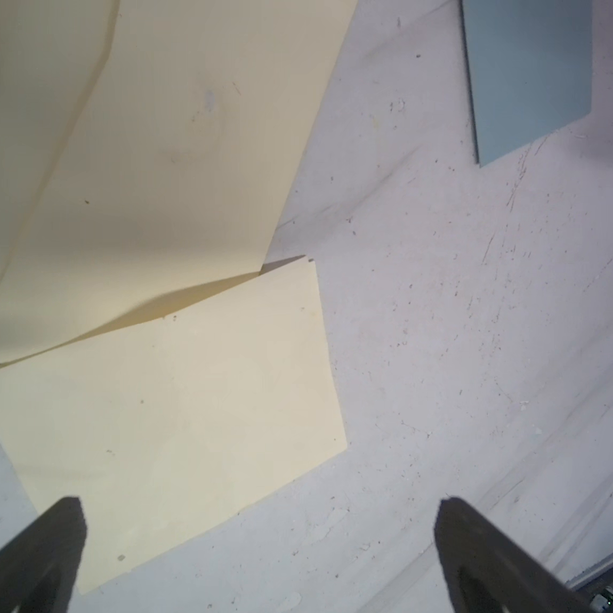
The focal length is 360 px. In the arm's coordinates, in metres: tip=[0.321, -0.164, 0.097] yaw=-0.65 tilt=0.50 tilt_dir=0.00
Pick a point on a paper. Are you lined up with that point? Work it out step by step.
Paper: at (168, 418)
Going straight down, the gripper lands at: (198, 403)
Offset right in the picture ~ -0.013 m
Offset up in the picture ~ -0.005 m
Picture right, in the arm's axes = (cos(yaw), sin(yaw)) = (cos(-0.65), sin(-0.65)) = (0.796, -0.605)
Picture up, in the arm's axes = (-sin(yaw), cos(yaw)) = (0.605, 0.796)
Move = offset right * picture right + offset up * picture up = -0.013 * (0.796, -0.605) + (-0.005) * (0.605, 0.796) = (-0.013, 0.004) m
New position = tip + move = (0.321, -0.164) + (-0.013, 0.004) = (0.308, -0.160) m
Length of the move = sqrt((-0.013)**2 + 0.004**2) = 0.014 m
Lined up (within 0.02 m)? 0.014 < 0.02, so yes
